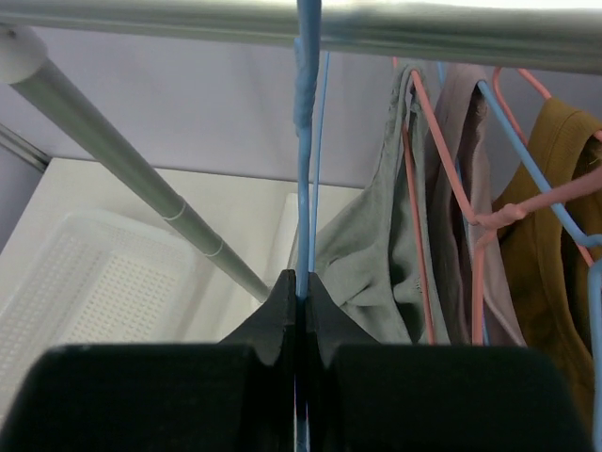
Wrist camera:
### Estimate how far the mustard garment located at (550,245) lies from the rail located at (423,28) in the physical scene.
about 23.8 centimeters

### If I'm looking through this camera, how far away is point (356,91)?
about 42.8 centimeters

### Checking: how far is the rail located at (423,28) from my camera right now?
about 7.8 centimeters

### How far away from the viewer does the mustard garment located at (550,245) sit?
about 25.7 centimeters

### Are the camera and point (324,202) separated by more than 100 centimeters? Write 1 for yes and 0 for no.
0

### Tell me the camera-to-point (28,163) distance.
about 78.0 centimeters

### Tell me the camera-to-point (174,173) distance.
about 71.9 centimeters

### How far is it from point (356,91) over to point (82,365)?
about 43.9 centimeters

